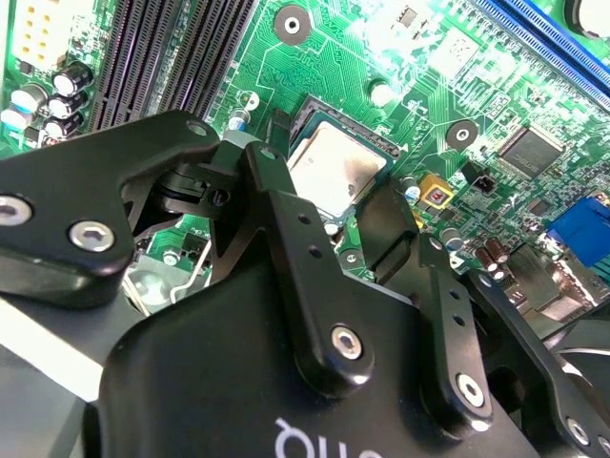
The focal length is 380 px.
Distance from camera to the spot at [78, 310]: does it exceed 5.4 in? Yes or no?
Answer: no
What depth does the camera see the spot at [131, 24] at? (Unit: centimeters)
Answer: 11.7 cm
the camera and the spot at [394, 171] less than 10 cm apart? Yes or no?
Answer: no
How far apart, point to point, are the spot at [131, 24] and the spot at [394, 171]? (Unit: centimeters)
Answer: 10.7 cm
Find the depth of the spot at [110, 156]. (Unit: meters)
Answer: 0.080 m
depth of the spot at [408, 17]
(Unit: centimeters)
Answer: 12.1 cm
